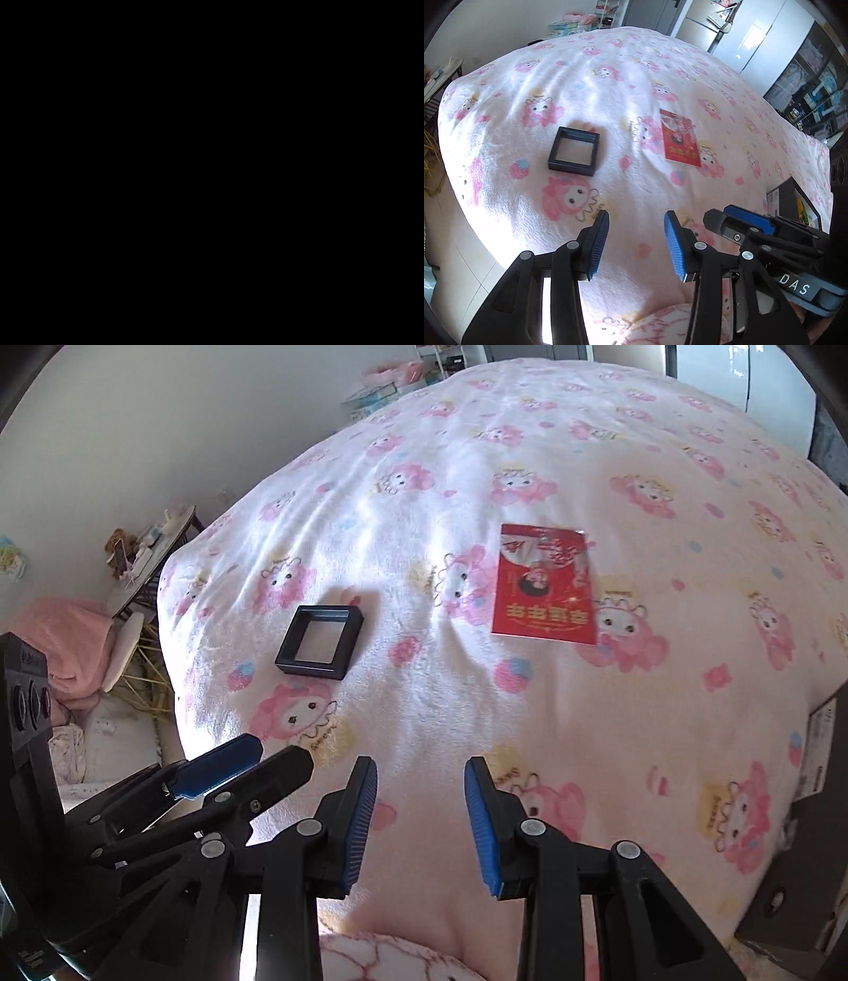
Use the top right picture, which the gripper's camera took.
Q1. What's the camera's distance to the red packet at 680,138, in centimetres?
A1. It's about 33.7 cm away.

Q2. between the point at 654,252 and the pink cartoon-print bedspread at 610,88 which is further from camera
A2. The pink cartoon-print bedspread at 610,88 is further.

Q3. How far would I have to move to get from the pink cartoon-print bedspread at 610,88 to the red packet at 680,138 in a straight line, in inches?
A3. 7.7 in or so.

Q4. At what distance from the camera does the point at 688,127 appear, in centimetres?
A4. Looks like 36.5 cm.

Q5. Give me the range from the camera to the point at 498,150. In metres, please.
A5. About 0.167 m from the camera.

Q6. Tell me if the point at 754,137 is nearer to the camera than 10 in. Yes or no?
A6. No.

